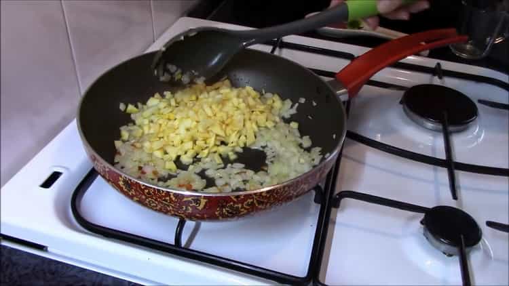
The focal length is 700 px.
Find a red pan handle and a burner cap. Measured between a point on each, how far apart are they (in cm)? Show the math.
Red pan handle: at (393, 55), depth: about 71.7 cm
Burner cap: at (437, 105), depth: about 76.3 cm
Difference across the image: about 7.5 cm
Depth difference = 76.3 - 71.7 = 4.6 cm
Straight-line distance = sqrt(difference across the image^2 + depth difference^2) = sqrt(7.5^2 + 4.6^2) = 8.8 cm
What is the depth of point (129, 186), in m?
0.576
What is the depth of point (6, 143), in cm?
62.8
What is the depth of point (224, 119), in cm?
71.7
